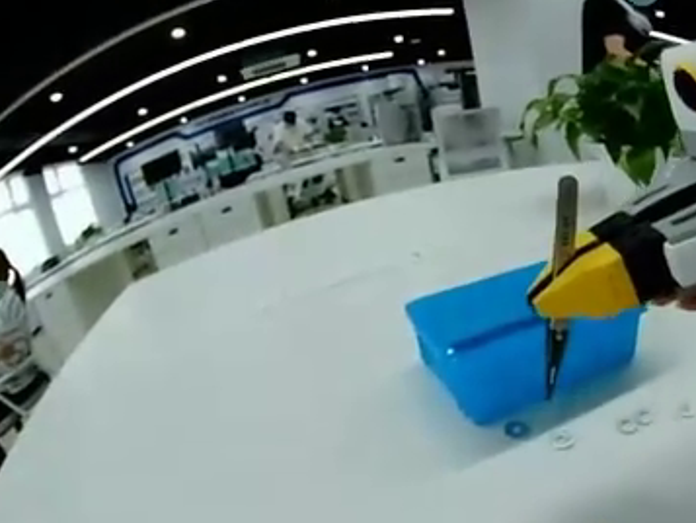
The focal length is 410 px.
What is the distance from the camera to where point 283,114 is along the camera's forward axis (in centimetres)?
543.4

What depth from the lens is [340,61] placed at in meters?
5.35

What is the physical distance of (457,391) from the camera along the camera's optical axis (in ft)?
0.85

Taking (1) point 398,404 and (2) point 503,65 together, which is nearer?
(1) point 398,404

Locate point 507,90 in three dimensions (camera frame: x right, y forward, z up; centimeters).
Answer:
(125.6, 314.0, 152.9)

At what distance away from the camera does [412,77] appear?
17.959 feet

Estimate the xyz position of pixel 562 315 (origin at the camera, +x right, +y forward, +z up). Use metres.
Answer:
(0.095, 0.164, -0.021)

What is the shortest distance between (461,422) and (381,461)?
0.06 m

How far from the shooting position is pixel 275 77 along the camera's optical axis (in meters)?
5.39

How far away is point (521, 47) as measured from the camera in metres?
2.83

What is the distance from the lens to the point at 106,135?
18.237 feet

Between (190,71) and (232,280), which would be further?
(190,71)

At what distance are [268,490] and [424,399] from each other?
138mm

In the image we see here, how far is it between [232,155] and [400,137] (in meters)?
2.87

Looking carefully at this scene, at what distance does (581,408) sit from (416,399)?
127mm

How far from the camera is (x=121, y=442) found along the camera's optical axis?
1.165 feet

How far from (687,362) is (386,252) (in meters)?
0.47

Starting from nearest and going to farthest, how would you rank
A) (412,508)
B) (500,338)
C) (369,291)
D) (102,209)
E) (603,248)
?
1. (603,248)
2. (412,508)
3. (500,338)
4. (369,291)
5. (102,209)

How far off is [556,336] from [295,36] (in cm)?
560.2

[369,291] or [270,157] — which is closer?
[369,291]

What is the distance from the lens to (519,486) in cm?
19.7

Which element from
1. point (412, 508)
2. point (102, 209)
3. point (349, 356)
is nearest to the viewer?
point (412, 508)

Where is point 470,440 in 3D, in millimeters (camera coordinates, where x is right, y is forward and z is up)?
(80, 245, -117)
